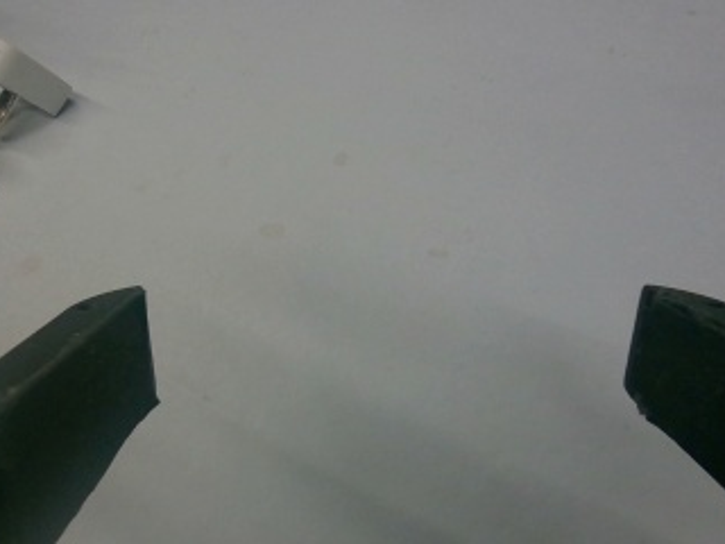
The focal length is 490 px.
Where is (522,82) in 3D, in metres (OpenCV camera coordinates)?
(0.070, -0.083, 0.219)

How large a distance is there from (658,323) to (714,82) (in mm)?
182

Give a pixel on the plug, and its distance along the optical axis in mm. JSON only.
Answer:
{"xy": [7, 73], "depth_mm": 199}

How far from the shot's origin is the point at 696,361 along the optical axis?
0.077 m

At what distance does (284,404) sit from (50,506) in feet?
0.252

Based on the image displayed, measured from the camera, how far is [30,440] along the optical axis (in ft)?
0.192

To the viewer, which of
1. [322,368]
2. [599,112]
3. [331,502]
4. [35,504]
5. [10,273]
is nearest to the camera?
[35,504]

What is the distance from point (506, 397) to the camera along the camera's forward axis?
13.5 centimetres

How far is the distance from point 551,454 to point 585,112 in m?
0.143

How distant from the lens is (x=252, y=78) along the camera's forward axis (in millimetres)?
237

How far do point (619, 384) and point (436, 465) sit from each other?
0.055m

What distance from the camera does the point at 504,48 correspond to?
236 millimetres

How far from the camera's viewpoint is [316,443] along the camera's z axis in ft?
0.427

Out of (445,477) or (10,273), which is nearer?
(445,477)

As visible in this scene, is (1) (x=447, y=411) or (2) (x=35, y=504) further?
(1) (x=447, y=411)

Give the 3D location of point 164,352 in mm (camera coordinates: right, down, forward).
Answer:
(-61, 25, 149)

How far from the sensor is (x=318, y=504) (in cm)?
12.1

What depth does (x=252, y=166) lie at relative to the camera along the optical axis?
0.197 meters
